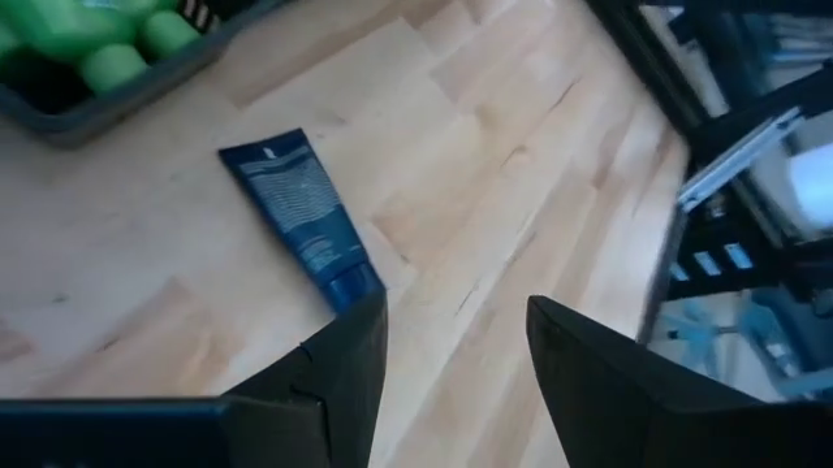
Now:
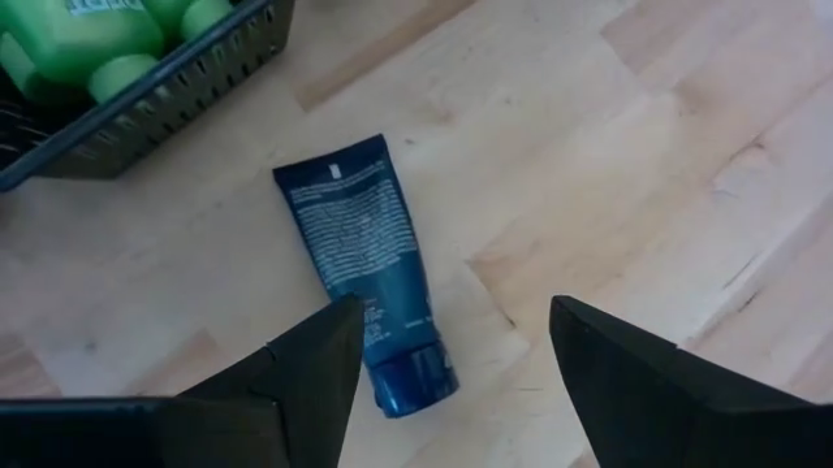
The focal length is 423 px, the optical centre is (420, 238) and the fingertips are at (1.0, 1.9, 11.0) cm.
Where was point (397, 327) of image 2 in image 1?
[344, 250]
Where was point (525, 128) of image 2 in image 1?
[393, 131]
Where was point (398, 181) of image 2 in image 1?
[319, 160]
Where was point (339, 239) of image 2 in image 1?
[285, 198]
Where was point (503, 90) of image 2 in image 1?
[376, 106]
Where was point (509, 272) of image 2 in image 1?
[398, 225]
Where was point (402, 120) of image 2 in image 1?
[312, 120]
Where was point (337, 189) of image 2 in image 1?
[275, 165]
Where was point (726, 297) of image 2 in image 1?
[520, 237]
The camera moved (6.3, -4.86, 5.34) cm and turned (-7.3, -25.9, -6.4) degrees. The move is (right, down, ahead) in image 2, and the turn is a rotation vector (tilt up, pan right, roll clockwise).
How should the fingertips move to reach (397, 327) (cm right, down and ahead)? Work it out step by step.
Same point in image 1: (344, 250)
Lens distortion: small
Corrected for the turn = (344, 250) rotated by (7.3, 25.9, 6.4) degrees = (541, 197)
Disparity in x = 541 - 397 = 144 px
Pixels from centre = 541 - 420 = 121 px
Depth = (focal length × move right - pixels from centre × move ahead) / disparity = (423 × 6.3 - 121 × 5.34) / 144 = (2664.9 - 646.14) / 144 = 2018.76 / 144 = 14.0 cm
Right of the camera = (x - centre x) × depth / focal length = (397 - 420) × 14.0 / 423 = -0.8 cm
Down from the camera = (y - centre y) × depth / focal length = (327 - 238) × 14.0 / 423 = 2.9 cm
From the fingertips = (right, down, depth) - fingertips = (-0.8, 2.9, 14.0) - (1.0, 1.9, 11.0) = (-1.8, 1.0, 3.0) cm
Is that point where the fingertips would close? no
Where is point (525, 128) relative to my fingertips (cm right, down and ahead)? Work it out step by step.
Same point in image 1: (393, 131)
Lens distortion: small
Corrected for the turn = (393, 131) rotated by (7.3, 25.9, 6.4) degrees = (614, 67)
Disparity in x = 614 - 525 = 89 px
Pixels from centre = 614 - 420 = 194 px
Depth = (focal length × move right - pixels from centre × move ahead) / disparity = (423 × 6.3 - 194 × 5.34) / 89 = (2664.9 - 1035.96) / 89 = 1628.94 / 89 = 18.3 cm
Right of the camera = (x - centre x) × depth / focal length = (525 - 420) × 18.3 / 423 = 4.5 cm
Down from the camera = (y - centre y) × depth / focal length = (128 - 238) × 18.3 / 423 = -4.8 cm
From the fingertips = (right, down, depth) - fingertips = (4.5, -4.8, 18.3) - (1.0, 1.9, 11.0) = (3.5, -6.7, 7.3) cm
Is that point where the fingertips would close? no
